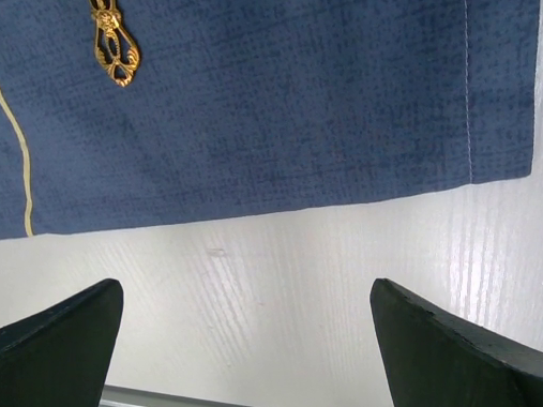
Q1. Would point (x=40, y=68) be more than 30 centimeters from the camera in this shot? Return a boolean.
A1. false

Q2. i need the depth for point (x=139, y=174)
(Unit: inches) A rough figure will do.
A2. 8 inches

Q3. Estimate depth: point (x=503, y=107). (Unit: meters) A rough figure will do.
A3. 0.15 meters

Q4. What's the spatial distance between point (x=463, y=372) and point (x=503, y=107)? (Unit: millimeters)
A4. 102 millimeters

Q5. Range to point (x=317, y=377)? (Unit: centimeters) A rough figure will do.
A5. 29 centimeters

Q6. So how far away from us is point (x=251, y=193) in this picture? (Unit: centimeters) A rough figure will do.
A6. 20 centimeters

